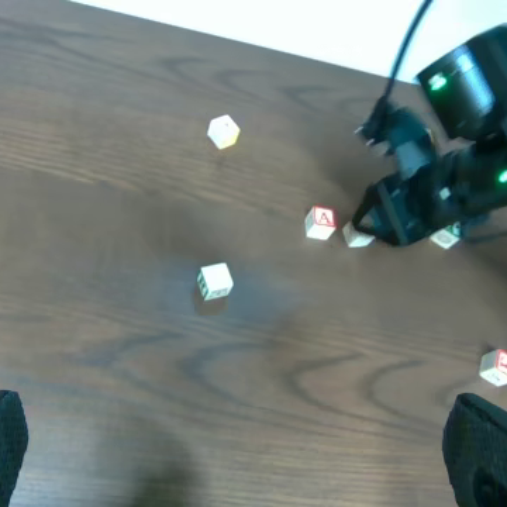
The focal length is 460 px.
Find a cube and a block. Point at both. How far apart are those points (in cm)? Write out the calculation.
Cube: pixel (223, 133), depth ~ 62.6 cm
Block: pixel (499, 368), depth ~ 55.1 cm
Offset in the image plane ~ 45.3 cm
Depth offset = 62.6 - 55.1 = 7.5 cm
Straight-line distance = sqrt(offset in the image plane**2 + depth offset**2) = sqrt(45.3**2 + 7.5**2) = 45.9 cm
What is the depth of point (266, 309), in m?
0.546
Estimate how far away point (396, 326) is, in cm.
57.7
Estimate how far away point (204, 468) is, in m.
0.447
